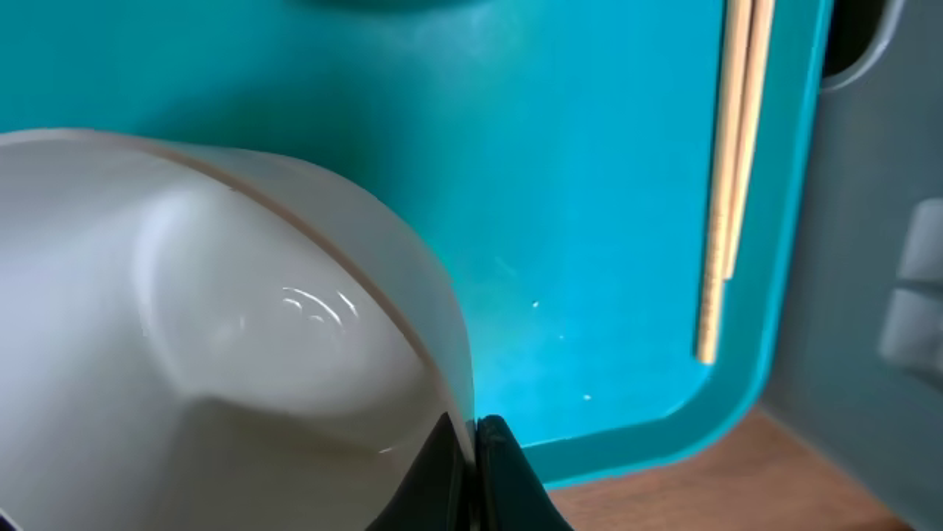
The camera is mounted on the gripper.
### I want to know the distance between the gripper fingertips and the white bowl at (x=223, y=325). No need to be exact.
0.09 metres

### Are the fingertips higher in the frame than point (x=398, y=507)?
yes

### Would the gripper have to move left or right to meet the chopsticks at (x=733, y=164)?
right

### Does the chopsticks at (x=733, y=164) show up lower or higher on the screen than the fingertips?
higher

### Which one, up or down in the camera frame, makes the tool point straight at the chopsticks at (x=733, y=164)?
up

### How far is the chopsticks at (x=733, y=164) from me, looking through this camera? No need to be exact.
0.19 metres

